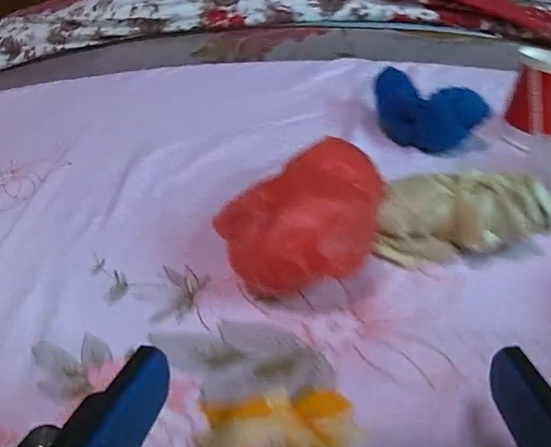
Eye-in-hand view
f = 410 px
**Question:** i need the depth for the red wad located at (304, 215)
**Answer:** It's roughly 16.7 cm from the lens.

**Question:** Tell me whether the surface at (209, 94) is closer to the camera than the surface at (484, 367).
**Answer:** No.

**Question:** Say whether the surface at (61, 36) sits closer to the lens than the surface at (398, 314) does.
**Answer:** No.

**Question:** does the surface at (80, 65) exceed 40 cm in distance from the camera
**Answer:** Yes.

